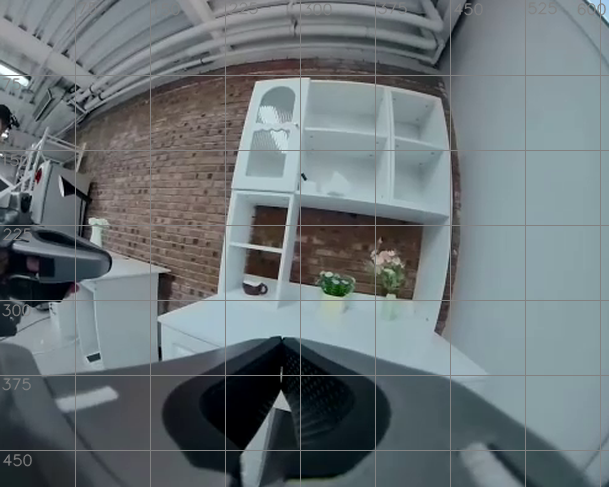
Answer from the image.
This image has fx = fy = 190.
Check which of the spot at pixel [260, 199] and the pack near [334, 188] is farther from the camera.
the spot at pixel [260, 199]
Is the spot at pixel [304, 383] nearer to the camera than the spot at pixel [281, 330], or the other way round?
the spot at pixel [304, 383]
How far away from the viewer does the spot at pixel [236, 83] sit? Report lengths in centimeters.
117.2 cm
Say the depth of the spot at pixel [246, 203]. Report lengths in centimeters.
93.0 cm
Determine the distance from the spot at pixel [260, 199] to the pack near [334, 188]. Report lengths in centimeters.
37.8 cm
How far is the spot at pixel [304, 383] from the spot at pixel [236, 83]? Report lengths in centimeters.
183.4 cm
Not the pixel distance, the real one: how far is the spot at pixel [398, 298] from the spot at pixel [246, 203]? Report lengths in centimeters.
101.4 cm
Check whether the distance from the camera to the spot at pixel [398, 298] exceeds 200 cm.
no
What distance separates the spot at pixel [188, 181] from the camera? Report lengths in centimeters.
116.6 cm
